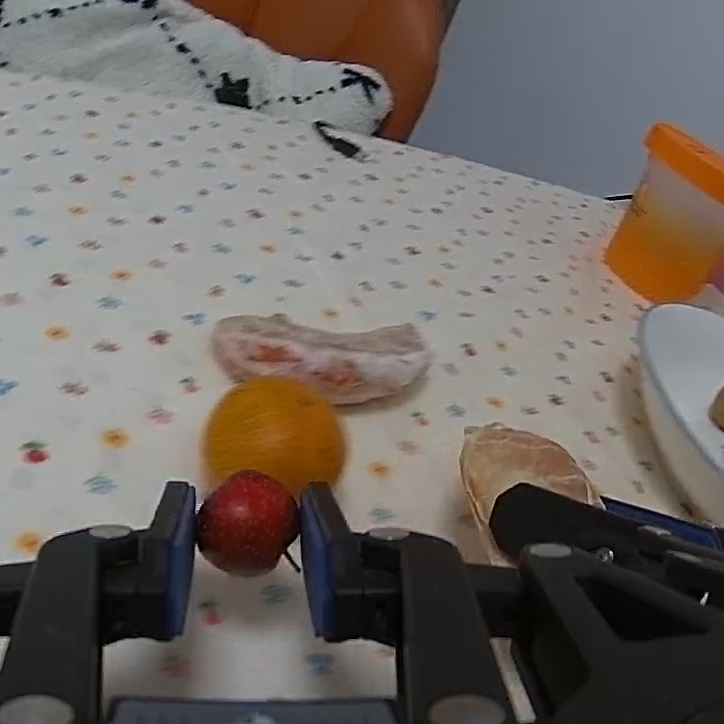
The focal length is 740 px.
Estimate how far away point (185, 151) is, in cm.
40.3
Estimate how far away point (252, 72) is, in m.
0.801
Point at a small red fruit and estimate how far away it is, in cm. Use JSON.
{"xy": [251, 515], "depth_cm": 13.9}
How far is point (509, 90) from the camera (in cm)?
150.0
